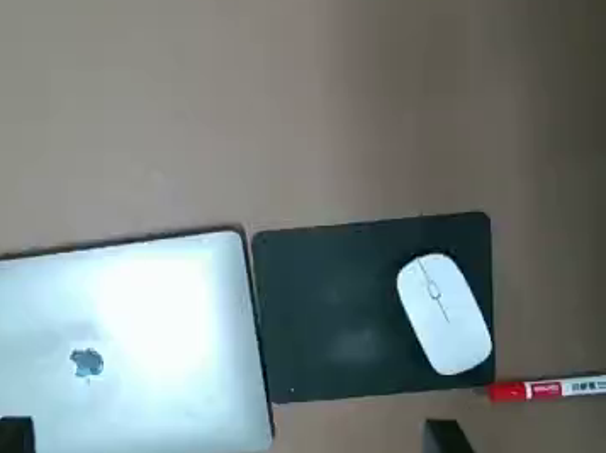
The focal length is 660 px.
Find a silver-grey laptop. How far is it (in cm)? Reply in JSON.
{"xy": [124, 345], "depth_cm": 58.5}
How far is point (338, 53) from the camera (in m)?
0.54
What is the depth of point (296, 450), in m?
0.61
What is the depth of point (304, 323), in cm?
58.5
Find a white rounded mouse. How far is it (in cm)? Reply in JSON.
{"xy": [445, 316], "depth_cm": 56.0}
